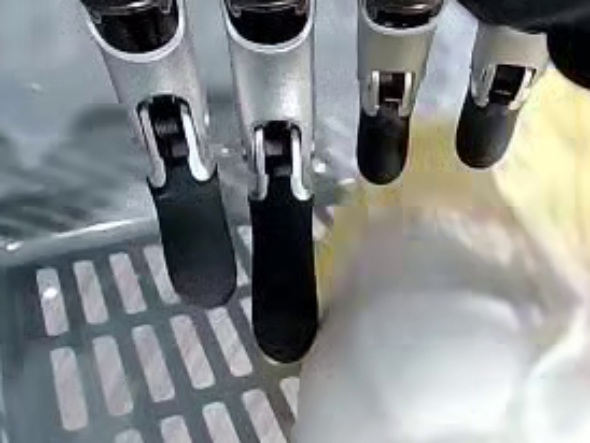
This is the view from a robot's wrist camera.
Looking through the camera, pixel <175, 353> is about 24.5 cm away.
Pixel <194, 95> lies at a distance from pixel <440, 235> of about 6.0 cm.
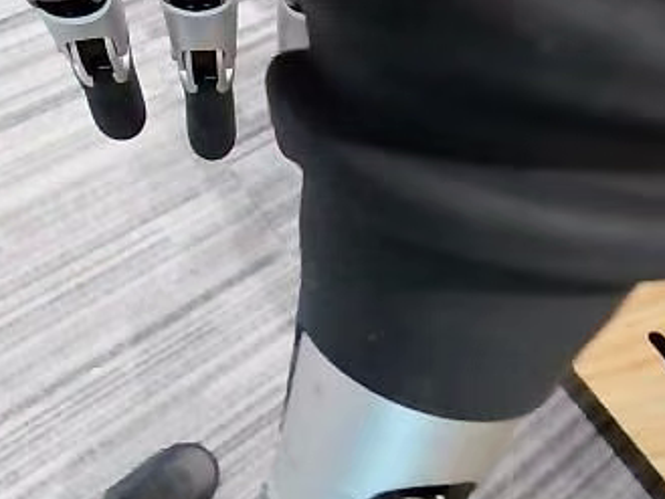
Looking through the camera, pixel <102, 174> is about 60.6 cm away.
Pixel <615, 332> lies at a distance from pixel <595, 439> of about 15.1 cm.
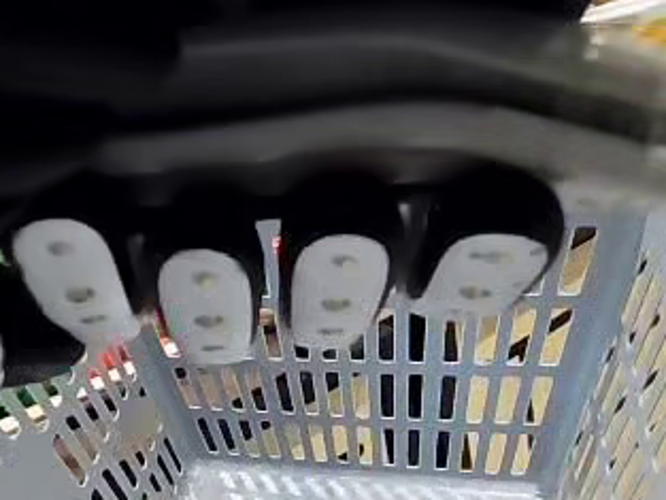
Looking through the camera, pixel <386, 418> is about 36.7 cm away.
Pixel <47, 401> lies at a distance from pixel <143, 75> of about 23.3 cm.
